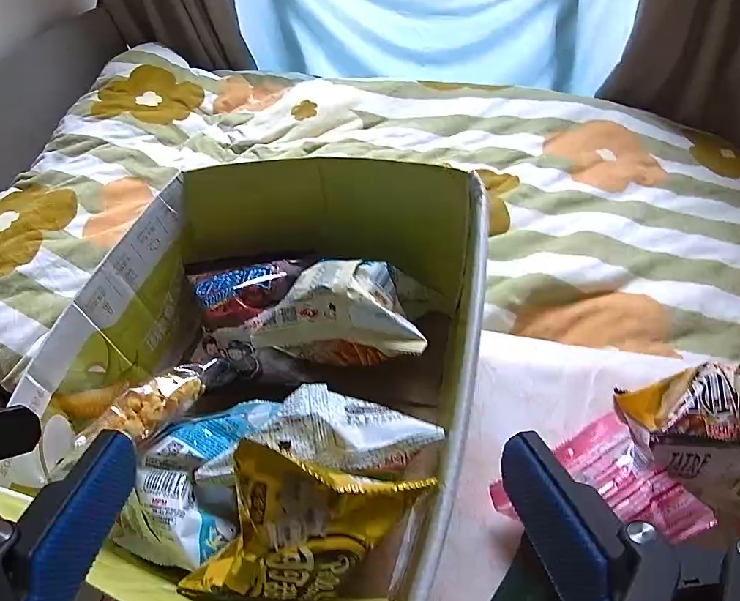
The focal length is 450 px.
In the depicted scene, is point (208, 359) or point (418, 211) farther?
point (418, 211)

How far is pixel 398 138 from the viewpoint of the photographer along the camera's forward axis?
3.057ft

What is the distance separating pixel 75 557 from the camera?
6.8 cm

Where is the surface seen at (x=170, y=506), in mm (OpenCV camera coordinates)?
(-104, 111, 206)

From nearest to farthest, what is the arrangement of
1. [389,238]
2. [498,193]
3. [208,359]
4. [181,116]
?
[208,359] → [389,238] → [498,193] → [181,116]

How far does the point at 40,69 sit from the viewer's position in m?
0.901

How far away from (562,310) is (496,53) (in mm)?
1004

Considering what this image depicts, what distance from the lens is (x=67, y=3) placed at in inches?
38.16

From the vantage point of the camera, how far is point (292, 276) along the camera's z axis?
324 mm

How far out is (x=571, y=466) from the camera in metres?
0.249

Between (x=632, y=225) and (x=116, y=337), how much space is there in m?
0.785

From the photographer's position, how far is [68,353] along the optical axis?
24.9 cm

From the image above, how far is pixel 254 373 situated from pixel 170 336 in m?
0.105

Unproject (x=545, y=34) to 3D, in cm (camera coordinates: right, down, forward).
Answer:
(56.1, -80.6, 112.7)

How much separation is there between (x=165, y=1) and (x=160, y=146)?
63.3 cm

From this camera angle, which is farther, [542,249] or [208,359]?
[542,249]

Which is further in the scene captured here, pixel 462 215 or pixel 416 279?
pixel 416 279

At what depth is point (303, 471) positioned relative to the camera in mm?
156

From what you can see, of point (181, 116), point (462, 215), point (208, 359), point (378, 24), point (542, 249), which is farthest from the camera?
point (378, 24)

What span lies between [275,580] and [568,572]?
0.401ft

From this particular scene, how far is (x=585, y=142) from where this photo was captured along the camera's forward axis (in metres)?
0.866

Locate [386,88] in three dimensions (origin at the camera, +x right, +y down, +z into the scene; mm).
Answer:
(51, -523, 1032)

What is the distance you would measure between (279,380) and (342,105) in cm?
86.2
